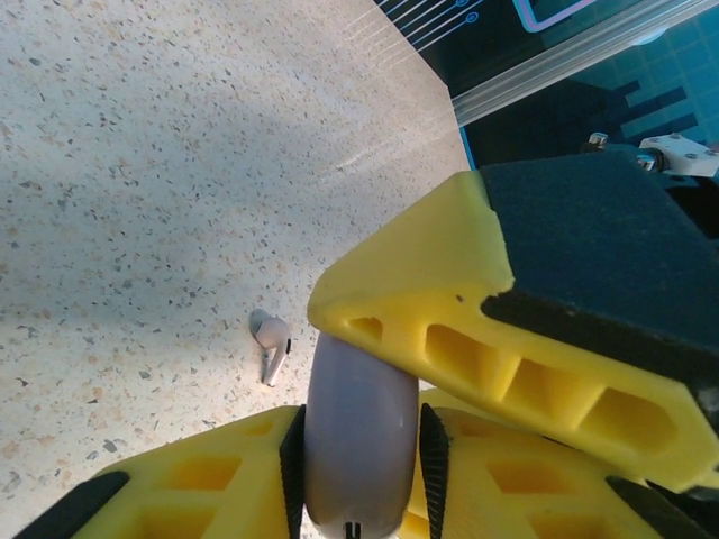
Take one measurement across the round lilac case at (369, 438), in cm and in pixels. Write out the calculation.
Real span ≈ 1.9 cm
Opposite edges: (305, 434), (416, 442)
Span in pixels = √((416 − 305)² + (442 − 434)²) = 111 px
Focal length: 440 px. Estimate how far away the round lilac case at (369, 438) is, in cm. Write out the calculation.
Distance from the camera = focal length × real span / span in pixels = 440 × 1.9 / 111 = 7.5 cm
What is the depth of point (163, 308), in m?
0.177
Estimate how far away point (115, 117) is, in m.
0.184
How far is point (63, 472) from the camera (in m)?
0.132
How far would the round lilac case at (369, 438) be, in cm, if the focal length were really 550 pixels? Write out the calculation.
Distance from the camera = focal length × real span / span in pixels = 550 × 1.9 / 111 = 9.4 cm
